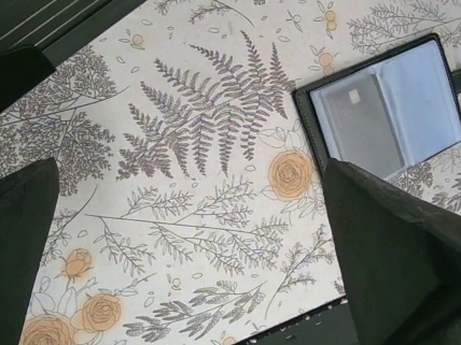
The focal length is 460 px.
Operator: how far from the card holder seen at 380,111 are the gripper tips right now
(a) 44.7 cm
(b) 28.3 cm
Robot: b
